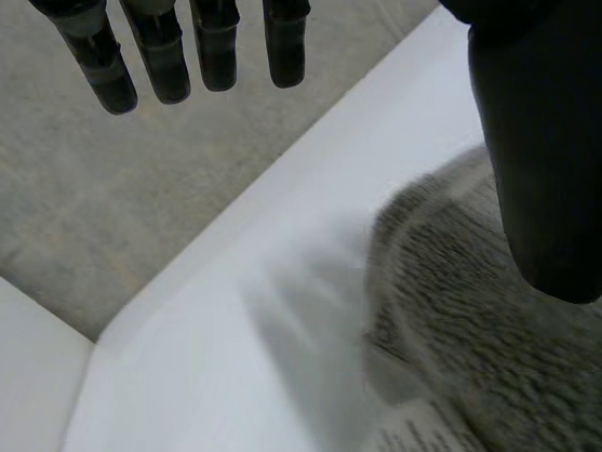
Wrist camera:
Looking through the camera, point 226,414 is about 0.235 m away.
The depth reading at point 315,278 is 0.274 m.
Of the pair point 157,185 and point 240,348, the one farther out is point 157,185.
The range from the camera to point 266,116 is 0.538 m.
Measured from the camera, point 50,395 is 0.397 m away.
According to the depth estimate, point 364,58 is 0.558 m from the camera.
